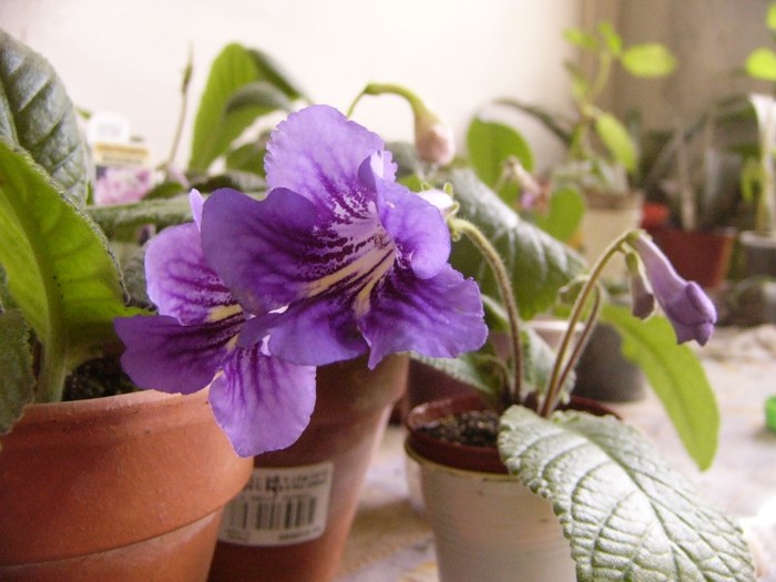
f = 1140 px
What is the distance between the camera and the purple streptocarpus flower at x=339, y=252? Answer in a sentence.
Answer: The depth is 0.235 m.
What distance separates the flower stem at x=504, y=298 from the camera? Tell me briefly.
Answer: 0.305 m from the camera.
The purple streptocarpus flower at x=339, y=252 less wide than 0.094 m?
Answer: Yes.
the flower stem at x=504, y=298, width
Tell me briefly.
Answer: Just about 0.003 m.
